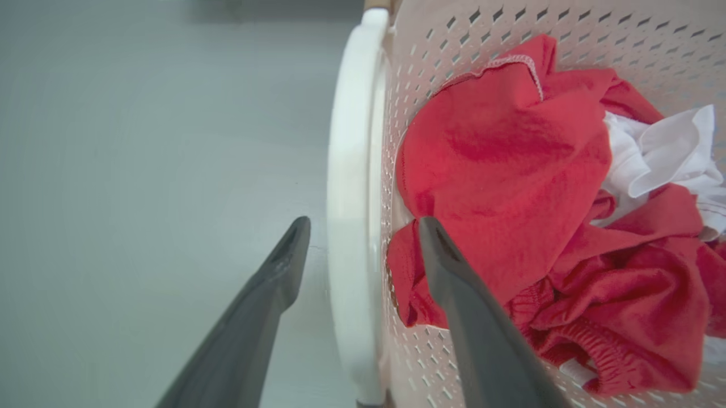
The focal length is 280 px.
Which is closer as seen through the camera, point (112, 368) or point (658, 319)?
point (658, 319)

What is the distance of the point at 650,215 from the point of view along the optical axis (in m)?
0.149

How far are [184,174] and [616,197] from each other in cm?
33.1

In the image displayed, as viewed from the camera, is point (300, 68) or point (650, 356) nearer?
point (650, 356)

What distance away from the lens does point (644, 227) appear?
14.9cm

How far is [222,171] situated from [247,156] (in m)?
0.027

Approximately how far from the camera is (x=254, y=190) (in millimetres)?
253

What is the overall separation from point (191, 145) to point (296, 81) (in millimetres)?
114

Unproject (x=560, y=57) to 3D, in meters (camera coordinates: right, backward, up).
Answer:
(0.126, -0.173, 0.103)

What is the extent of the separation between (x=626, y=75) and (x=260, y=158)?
0.288 m

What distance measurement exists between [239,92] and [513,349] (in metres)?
0.288

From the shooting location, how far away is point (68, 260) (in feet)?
0.794

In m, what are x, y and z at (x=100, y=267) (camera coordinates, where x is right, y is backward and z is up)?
(-0.241, -0.243, -0.046)

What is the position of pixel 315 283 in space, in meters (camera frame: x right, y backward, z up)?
(-0.043, -0.245, -0.058)

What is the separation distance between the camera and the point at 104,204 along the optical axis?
24.6cm

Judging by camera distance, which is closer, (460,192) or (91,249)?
(460,192)

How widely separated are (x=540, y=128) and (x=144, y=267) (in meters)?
0.320

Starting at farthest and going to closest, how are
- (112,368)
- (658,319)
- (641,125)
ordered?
(112,368) → (641,125) → (658,319)

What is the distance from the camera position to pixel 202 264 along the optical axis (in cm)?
24.6

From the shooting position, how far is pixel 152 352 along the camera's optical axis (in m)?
0.240

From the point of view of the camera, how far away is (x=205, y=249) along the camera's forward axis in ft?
0.811

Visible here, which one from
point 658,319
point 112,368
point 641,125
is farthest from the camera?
point 112,368

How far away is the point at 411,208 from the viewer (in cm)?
18.5
